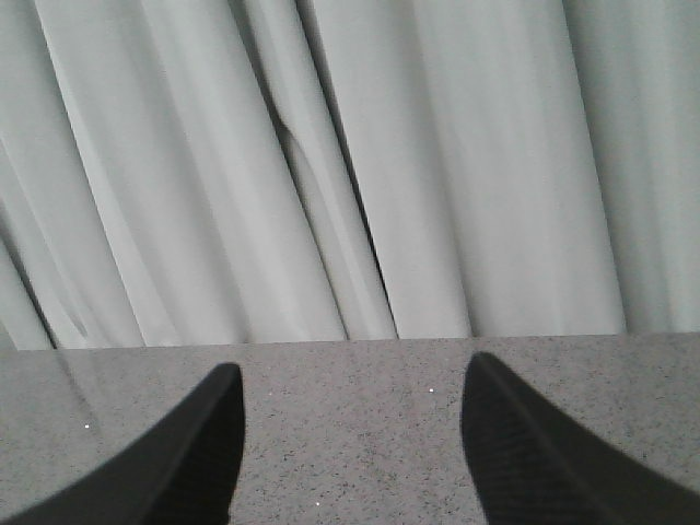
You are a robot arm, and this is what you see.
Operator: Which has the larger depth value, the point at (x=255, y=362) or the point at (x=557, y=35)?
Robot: The point at (x=255, y=362).
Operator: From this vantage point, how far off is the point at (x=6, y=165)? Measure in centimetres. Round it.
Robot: 83 cm.
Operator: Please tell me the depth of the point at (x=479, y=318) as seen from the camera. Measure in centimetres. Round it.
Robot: 66 cm.
